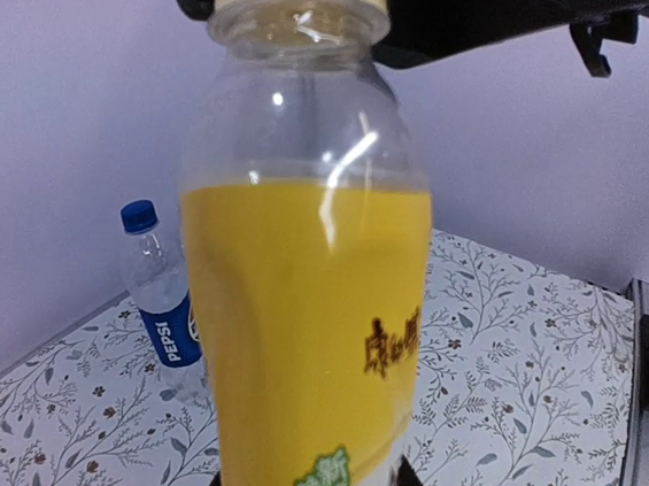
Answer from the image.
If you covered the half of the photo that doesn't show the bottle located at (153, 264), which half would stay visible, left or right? Left
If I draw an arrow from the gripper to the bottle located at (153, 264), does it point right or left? Left
